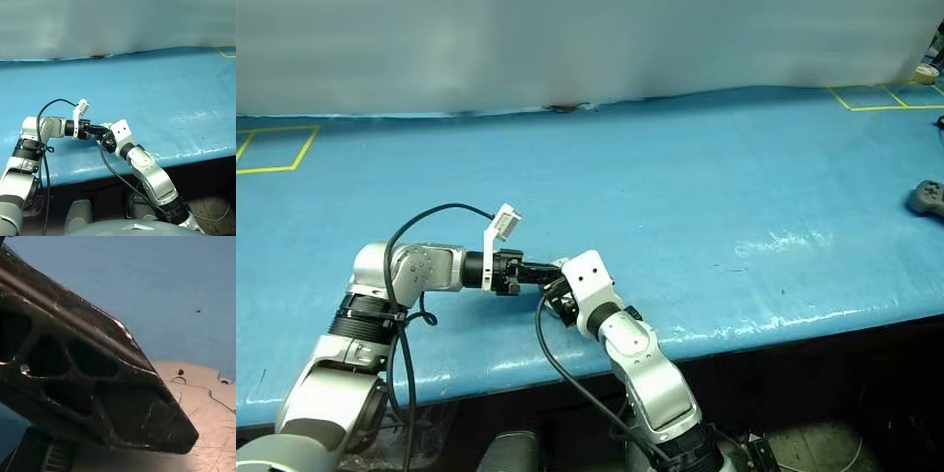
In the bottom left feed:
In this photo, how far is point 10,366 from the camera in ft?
0.211

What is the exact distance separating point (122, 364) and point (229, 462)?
0.046 metres

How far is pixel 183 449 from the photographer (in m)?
0.075

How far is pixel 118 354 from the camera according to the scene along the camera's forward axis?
6.5cm

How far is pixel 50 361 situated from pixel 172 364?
66 mm

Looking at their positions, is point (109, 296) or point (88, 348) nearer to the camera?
point (88, 348)

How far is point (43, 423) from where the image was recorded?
2.76 inches

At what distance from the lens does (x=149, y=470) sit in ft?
0.276

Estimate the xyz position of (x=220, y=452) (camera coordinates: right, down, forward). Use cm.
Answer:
(2.9, 2.8, 8.7)

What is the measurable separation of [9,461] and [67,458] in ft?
0.059

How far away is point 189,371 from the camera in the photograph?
117 mm

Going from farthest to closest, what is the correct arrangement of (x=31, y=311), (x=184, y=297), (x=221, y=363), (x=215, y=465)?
(x=184, y=297)
(x=221, y=363)
(x=215, y=465)
(x=31, y=311)

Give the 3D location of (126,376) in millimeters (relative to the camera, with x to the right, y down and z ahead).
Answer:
(2, 5, 66)

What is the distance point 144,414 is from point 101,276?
17.6cm

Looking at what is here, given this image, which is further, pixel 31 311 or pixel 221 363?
pixel 221 363

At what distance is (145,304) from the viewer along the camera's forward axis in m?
0.207

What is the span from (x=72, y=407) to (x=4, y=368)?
16mm

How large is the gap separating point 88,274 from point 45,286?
0.568ft

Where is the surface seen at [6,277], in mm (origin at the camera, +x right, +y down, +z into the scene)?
(-21, -15, 64)

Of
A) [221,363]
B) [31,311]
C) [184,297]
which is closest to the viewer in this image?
[31,311]

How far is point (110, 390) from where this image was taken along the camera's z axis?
0.068 metres

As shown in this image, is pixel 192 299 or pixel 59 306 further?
pixel 192 299

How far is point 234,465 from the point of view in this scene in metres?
0.084
